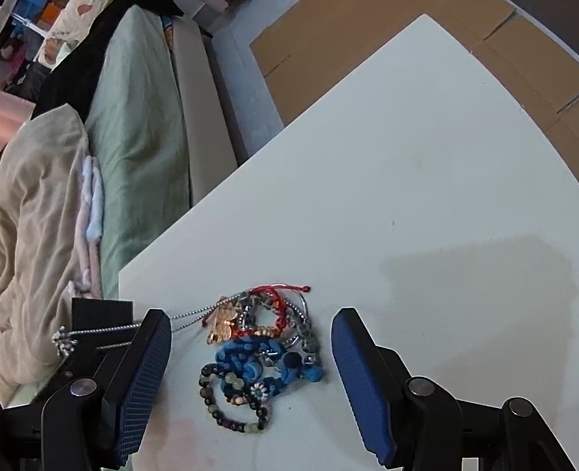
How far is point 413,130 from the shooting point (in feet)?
0.69

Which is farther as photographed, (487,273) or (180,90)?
(180,90)

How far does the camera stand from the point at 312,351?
0.22m

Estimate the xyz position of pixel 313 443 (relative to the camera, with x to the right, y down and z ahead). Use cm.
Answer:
(1.8, 13.0, 19.9)

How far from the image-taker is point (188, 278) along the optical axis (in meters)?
0.32

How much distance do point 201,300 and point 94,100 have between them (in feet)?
2.66

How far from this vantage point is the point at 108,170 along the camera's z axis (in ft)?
1.93

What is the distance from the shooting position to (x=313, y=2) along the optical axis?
1.04m

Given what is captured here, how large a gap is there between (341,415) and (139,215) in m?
0.45

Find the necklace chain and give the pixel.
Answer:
(62, 342)

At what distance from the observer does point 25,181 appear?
597mm

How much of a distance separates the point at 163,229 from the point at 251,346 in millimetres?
378

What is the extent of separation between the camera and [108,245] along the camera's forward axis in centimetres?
49.2

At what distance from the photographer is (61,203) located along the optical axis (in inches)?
22.32

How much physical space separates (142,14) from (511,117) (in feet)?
3.98

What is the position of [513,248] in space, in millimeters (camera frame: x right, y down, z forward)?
(114, 7, 157)

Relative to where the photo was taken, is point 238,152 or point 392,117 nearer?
point 392,117

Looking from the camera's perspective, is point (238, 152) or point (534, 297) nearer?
point (534, 297)
